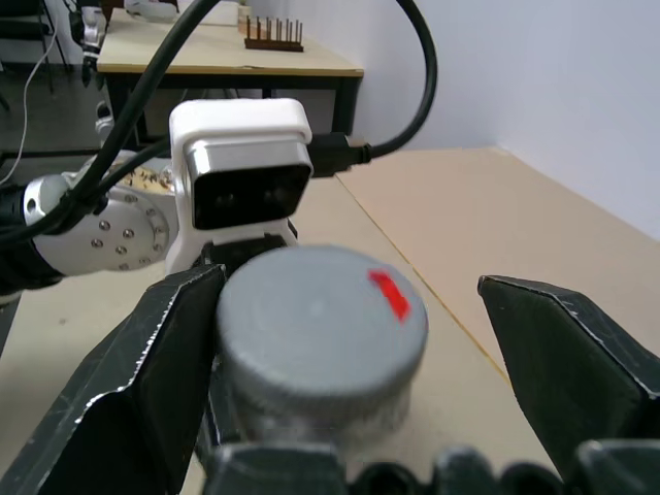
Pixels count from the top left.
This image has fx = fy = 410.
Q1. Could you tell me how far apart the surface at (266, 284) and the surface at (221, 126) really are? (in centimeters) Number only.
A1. 6.4

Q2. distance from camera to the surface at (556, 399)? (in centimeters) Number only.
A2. 7.3

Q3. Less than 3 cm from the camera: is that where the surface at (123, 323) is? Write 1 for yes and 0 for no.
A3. 0

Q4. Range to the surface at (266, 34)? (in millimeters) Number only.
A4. 1164

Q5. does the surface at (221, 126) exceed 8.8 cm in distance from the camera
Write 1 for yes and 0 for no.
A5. 1

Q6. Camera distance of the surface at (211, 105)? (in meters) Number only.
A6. 0.134

